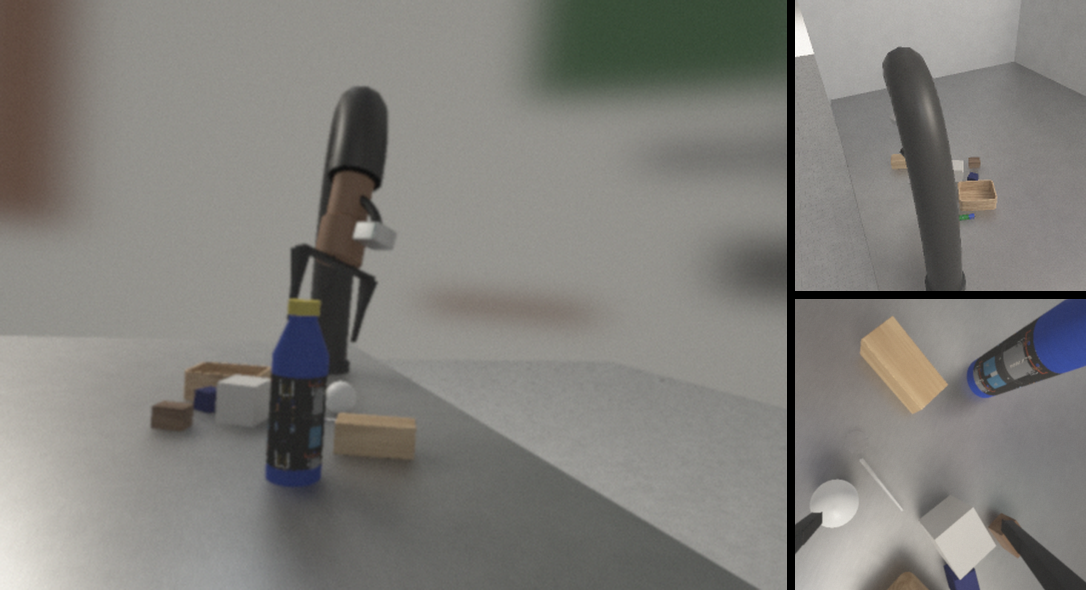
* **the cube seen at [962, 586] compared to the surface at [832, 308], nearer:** the surface at [832, 308]
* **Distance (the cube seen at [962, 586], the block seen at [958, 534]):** 7.2 cm
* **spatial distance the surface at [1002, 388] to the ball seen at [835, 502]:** 20.6 cm
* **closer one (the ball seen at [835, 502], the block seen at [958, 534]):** the ball
